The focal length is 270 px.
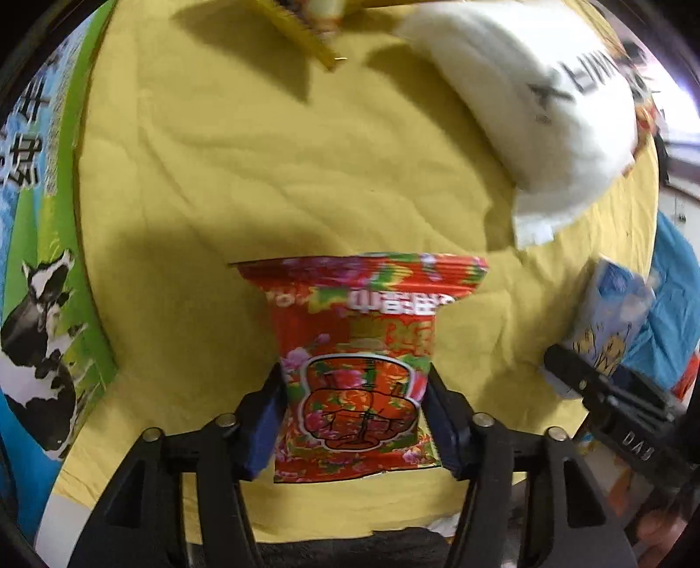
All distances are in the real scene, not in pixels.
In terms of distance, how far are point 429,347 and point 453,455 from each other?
0.038m

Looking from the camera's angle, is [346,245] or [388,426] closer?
[388,426]

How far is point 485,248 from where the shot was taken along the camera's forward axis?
0.162 m

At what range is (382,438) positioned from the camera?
0.330 feet

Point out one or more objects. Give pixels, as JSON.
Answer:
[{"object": "yellow cloth", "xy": [262, 174]}, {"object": "red floral snack packet", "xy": [358, 350]}, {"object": "white soft pouch", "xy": [533, 100]}]

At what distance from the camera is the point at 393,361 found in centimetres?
8.9

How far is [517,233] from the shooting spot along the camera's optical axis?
0.489 ft

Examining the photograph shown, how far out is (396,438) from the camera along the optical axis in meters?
0.101

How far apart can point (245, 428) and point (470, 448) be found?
0.223 ft

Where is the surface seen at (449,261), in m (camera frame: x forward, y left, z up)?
(0.080, -0.030, 0.011)

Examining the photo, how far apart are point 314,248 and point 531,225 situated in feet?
0.461

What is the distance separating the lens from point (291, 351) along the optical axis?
0.291 feet

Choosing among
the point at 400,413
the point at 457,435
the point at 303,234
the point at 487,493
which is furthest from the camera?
the point at 303,234

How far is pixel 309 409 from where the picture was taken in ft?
0.312

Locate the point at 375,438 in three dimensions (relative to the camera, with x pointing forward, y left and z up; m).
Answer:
(0.101, -0.009, -0.060)

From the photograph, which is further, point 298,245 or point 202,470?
point 298,245

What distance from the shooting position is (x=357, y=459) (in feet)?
0.337

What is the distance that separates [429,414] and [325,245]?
97 millimetres
